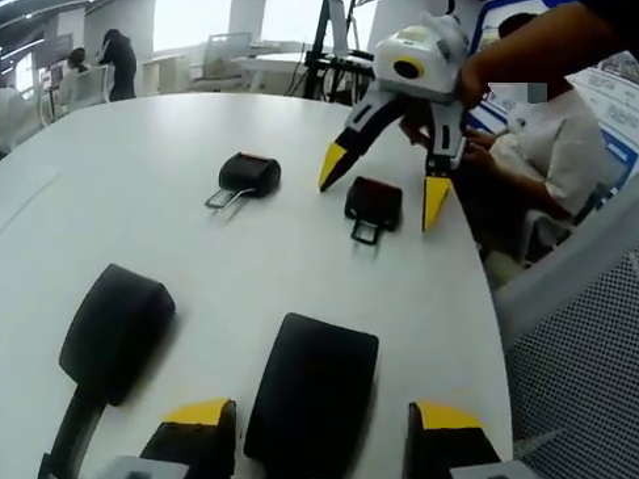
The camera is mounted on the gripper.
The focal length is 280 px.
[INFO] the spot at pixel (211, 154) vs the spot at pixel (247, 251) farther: the spot at pixel (211, 154)
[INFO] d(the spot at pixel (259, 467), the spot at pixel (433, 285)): 0.181m
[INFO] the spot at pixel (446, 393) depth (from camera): 0.140m
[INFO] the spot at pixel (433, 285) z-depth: 0.209m
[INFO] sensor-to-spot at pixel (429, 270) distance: 0.221m
